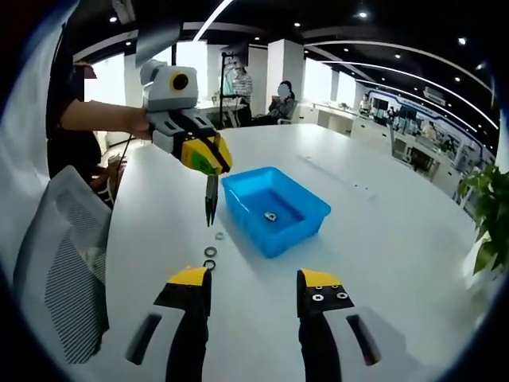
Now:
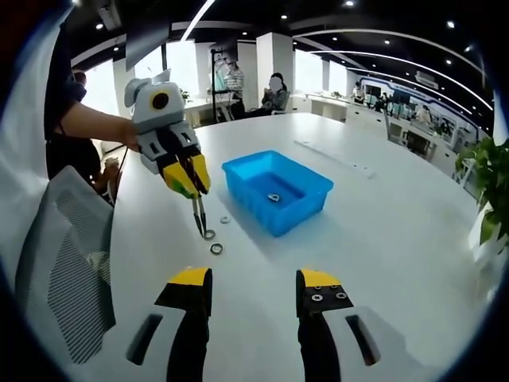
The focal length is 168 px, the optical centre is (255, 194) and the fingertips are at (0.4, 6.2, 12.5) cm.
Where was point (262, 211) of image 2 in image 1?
[257, 232]
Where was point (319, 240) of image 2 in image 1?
[312, 264]
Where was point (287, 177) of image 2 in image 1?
[286, 196]
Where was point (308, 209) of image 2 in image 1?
[304, 233]
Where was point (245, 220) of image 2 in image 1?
[239, 238]
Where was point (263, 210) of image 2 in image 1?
[258, 232]
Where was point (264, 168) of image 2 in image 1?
[264, 184]
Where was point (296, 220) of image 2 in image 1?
[291, 242]
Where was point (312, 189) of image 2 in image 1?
[310, 213]
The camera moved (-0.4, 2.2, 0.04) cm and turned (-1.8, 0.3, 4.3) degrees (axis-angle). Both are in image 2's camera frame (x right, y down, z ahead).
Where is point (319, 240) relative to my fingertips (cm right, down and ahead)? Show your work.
Same point in image 1: (312, 264)
Lens distortion: too large to triangulate
Estimated depth ≈ 22.1 cm
Right of the camera ≈ 9.1 cm
Down from the camera ≈ 6.5 cm
From the fingertips = (right, down, depth) - fingertips = (9.1, 6.5, 22.1) - (0.4, 6.2, 12.5) = (8.7, 0.3, 9.6) cm
Between the fingers? no
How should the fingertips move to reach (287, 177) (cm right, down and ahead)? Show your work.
Same point in image 1: (286, 196)
Lens distortion: small
With the camera's turn undone = (286, 196) rotated by (1.8, -0.3, -4.3) degrees = (285, 188)
Parallax in y = 188 - 177 = 11 px
Pixels from centre = 188 - 194 = -6 px
Depth = (focal length · move down - pixels from centre · move ahead) / parallax = (168 · 2.2 - (-6) · 0.04) / 11 = (369.6 - (-0.24)) / 11 = 369.84 / 11 = 33.6 cm
Right of the camera = (x - centre x) · depth / focal length = (287 - 255) · 33.6 / 168 = 6.4 cm
Down from the camera = (y - centre y) · depth / focal length = (177 - 194) · 33.6 / 168 = -3.4 cm
From the fingertips = (right, down, depth) - fingertips = (6.4, -3.4, 33.6) - (0.4, 6.2, 12.5) = (6.0, -9.6, 21.1) cm
Between the fingers? no
